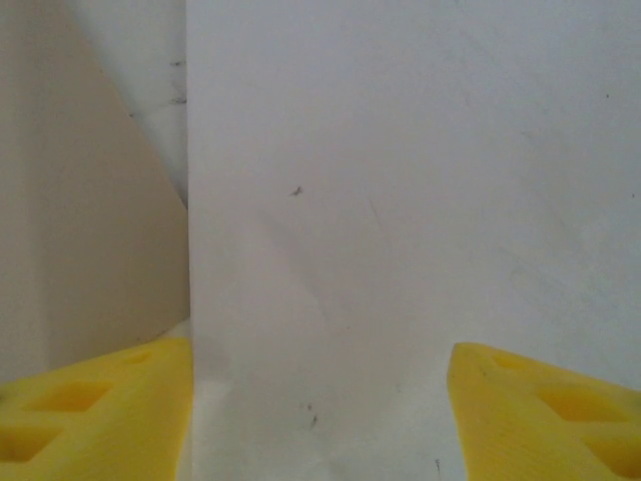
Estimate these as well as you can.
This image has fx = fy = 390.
To grab the folder near 70,200 from the side while staying clear of the files near 401,200, approach from its left or right side, camera's view?
Answer:
Left.
Would panning the wrist camera slightly left bring the folder near 70,200 nearer the image centre?
Answer:
Yes.
